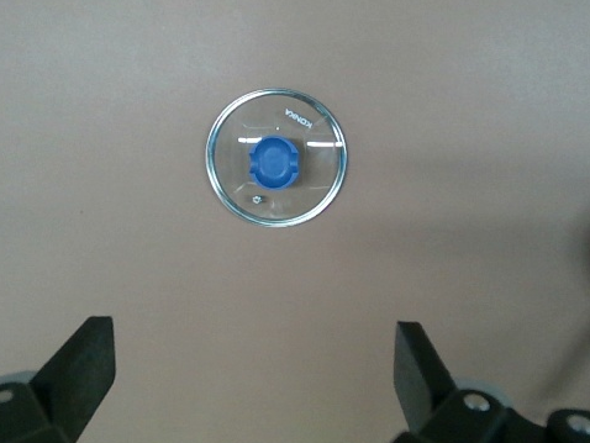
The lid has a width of 6.8 inches.
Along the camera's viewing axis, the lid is 21.1 inches out.
